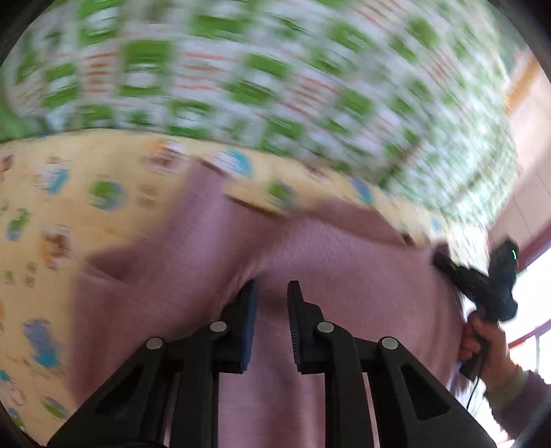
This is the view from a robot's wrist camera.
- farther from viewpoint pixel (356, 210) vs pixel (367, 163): pixel (367, 163)
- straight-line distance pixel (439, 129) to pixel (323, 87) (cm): 16.6
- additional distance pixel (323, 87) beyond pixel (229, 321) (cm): 6.0
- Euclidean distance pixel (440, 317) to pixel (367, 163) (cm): 20.0
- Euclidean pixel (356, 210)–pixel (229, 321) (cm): 15.8
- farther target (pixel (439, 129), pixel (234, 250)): pixel (439, 129)
